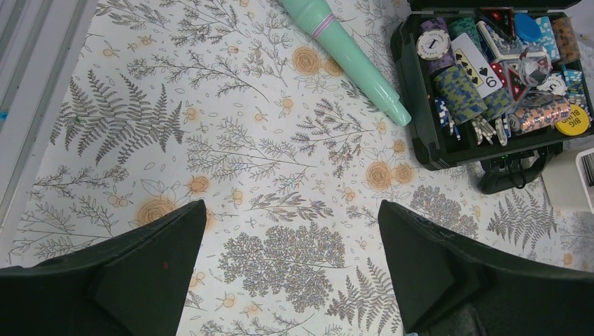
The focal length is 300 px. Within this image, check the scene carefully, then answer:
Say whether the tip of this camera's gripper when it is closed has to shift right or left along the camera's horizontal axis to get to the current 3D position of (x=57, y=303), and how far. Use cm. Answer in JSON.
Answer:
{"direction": "left", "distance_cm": 4.4}

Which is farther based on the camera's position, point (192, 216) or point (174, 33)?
point (174, 33)

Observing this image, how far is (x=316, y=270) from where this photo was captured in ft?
1.21

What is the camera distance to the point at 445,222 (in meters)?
0.44

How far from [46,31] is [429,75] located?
1.454ft

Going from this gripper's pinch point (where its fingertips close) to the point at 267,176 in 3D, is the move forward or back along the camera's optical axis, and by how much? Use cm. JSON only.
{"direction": "forward", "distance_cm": 21.5}

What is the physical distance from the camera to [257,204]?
0.36m

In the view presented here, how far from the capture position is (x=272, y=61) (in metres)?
0.38

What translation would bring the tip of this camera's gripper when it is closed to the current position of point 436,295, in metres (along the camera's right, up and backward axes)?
(0.044, -0.018, 0.060)

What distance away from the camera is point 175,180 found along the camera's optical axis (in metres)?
0.33

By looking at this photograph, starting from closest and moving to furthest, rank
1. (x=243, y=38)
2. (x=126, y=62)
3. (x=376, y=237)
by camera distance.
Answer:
(x=126, y=62) → (x=243, y=38) → (x=376, y=237)

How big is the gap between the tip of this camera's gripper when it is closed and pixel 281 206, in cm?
21.8

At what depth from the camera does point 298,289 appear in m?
0.36

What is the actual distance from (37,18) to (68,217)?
209 millimetres

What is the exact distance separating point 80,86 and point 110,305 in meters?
0.33

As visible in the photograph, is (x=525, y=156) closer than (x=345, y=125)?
No

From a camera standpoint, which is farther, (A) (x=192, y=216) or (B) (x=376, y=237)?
(B) (x=376, y=237)

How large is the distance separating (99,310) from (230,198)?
0.921 ft

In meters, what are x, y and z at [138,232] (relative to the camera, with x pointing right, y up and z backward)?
(-0.053, -0.020, -0.098)

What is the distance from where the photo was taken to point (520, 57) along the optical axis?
421mm

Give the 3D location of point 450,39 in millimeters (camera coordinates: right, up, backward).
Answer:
(194, 168, -381)

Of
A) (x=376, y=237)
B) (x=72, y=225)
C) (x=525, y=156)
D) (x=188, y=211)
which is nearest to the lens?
(x=188, y=211)

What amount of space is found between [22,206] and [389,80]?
1.498 ft

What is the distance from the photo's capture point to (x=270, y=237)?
1.171 ft

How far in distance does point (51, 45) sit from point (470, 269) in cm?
41.3

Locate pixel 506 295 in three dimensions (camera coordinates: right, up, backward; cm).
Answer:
(4.2, -2.5, -6.0)

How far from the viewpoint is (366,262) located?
39.1cm
